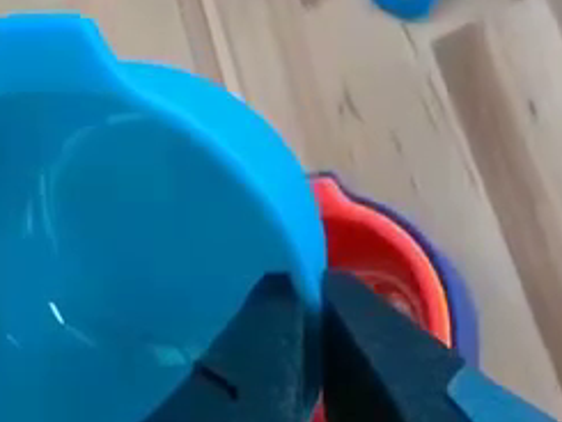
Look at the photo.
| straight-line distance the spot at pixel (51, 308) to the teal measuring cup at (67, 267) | 8mm |
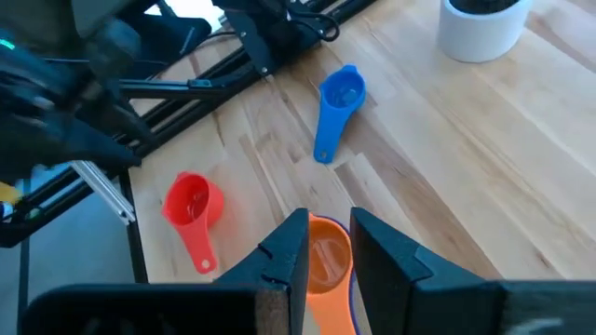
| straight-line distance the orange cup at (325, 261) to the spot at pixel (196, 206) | 217mm |
